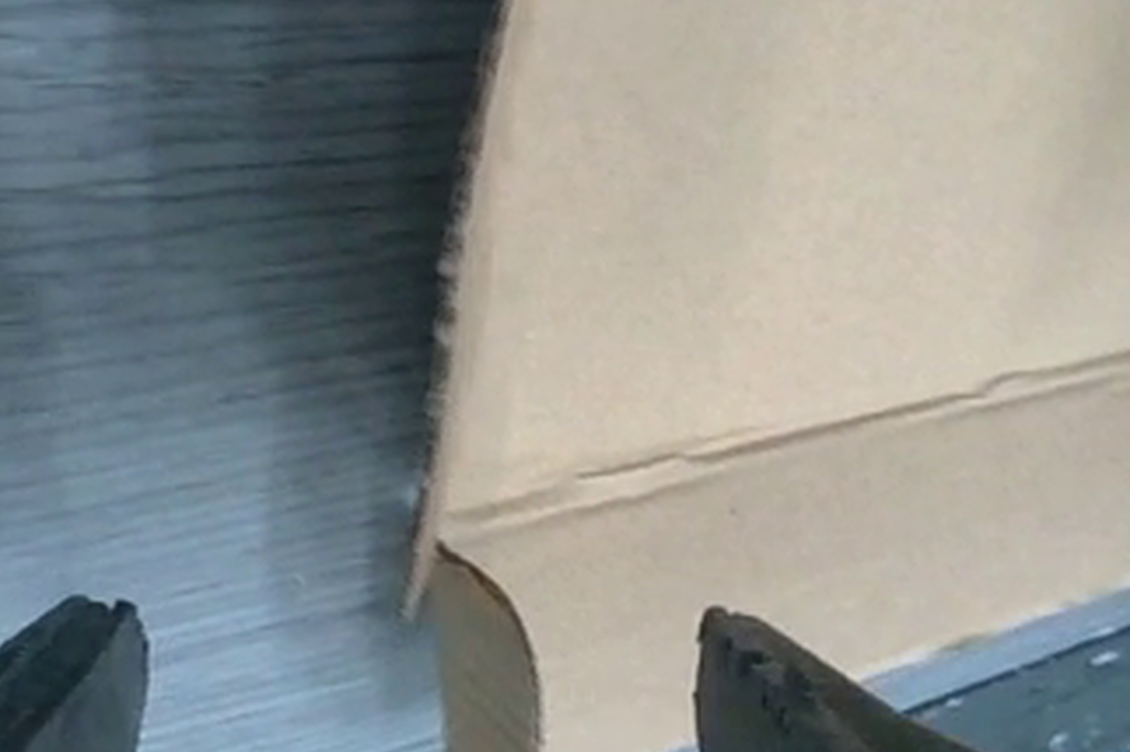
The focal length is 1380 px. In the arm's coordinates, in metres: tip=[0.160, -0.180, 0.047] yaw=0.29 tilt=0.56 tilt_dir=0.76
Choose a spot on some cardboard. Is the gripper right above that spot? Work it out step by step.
Cardboard: pixel (995, 19)
Where the gripper would land: (271, 451)
Error right in the picture ≈ 0.114 m
Error up in the picture ≈ 0.039 m
Picture right, in the arm's axes = (cos(yaw), sin(yaw)) = (cos(0.29), sin(0.29)) = (0.958, 0.286)
Picture up, in the arm's axes = (-sin(yaw), cos(yaw)) = (-0.286, 0.958)
Move = error right * picture right + error up * picture up = 0.114 * (0.958, 0.286) + 0.039 * (-0.286, 0.958) = (0.098, 0.070) m
Target = tip + move = (0.160, -0.180) + (0.098, 0.070) = (0.258, -0.110) m
Distance to move = sqrt(0.098^2 + 0.070^2) = 0.120 m
Lined up (within 0.02 m)? 0.120 >= 0.02, so no
